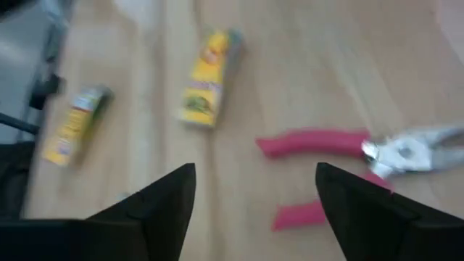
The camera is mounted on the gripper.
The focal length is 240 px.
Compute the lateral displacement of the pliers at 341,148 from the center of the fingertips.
About 60 millimeters right, I think.

